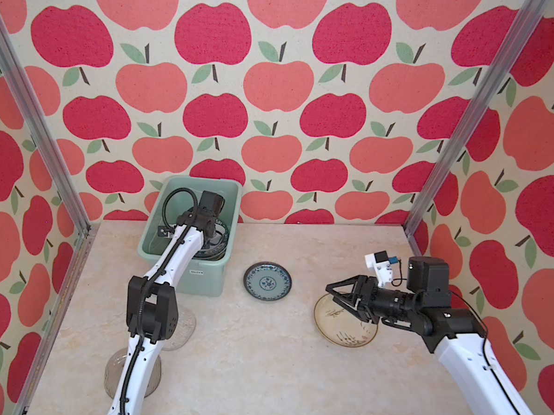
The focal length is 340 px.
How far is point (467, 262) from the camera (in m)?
0.973
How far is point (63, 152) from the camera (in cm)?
103.9
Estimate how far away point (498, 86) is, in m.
0.858
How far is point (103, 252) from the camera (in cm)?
117.3
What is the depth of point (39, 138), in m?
0.965
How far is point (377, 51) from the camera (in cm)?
85.5
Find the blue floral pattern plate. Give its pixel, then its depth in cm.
(263, 281), 107.4 cm
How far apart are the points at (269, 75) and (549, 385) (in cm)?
96.7
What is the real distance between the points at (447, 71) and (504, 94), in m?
0.146
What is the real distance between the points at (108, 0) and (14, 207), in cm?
54.6
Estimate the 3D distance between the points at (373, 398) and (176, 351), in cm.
52.2
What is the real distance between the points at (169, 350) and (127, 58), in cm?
76.6
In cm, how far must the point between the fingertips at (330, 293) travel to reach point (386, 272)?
12.2
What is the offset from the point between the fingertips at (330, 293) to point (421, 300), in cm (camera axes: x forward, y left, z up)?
-16.1, -11.0, 0.3
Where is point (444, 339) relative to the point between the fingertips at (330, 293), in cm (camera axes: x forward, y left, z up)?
-22.9, -10.8, -4.9
